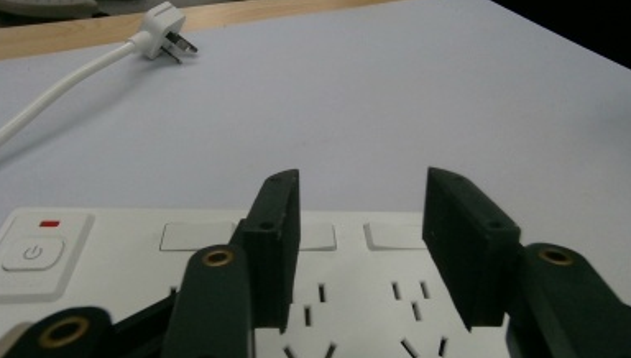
plug position in the image - (x=161, y=36)
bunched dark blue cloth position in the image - No bunched dark blue cloth visible.
measured depth of the surface at (x=142, y=109) - 24.3 centimeters.
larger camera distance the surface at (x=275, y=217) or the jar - Not in frame.
